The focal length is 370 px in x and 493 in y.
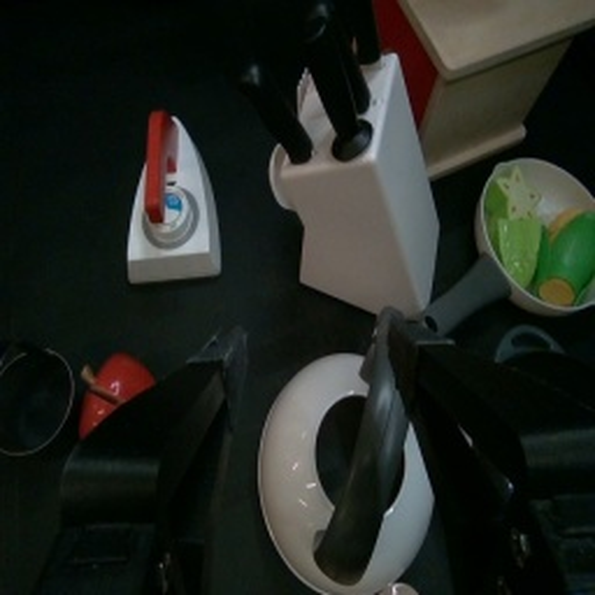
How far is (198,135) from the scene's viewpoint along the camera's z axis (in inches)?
15.41

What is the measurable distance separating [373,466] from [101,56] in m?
0.464

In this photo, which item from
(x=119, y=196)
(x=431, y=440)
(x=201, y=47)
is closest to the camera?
(x=431, y=440)

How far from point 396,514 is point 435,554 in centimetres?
9.1

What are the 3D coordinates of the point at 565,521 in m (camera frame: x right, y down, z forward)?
(0.050, 0.032, 0.068)

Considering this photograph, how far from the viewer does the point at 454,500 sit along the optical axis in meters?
0.103

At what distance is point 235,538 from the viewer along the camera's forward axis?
25.6cm

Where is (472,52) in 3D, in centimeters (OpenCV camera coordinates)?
(13.0, -13.7, 27.2)

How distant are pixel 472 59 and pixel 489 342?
17.4cm

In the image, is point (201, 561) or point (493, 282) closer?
point (201, 561)

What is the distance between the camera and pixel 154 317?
12.36 inches

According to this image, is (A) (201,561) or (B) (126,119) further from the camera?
(B) (126,119)

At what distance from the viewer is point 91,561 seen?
0.066 m

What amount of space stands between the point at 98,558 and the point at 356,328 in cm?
27.0

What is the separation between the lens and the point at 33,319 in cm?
30.6

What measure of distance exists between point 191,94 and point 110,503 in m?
0.408

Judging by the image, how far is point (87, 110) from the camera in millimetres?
395

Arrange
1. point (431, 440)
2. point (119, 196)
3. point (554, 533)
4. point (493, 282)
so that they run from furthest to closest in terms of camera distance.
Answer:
1. point (119, 196)
2. point (493, 282)
3. point (431, 440)
4. point (554, 533)

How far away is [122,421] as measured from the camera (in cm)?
8.2

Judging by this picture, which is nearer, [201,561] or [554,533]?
[554,533]

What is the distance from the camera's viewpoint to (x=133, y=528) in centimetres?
7.0

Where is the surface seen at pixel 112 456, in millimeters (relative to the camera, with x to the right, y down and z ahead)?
(-37, 24, 72)

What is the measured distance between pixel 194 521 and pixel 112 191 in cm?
32.4
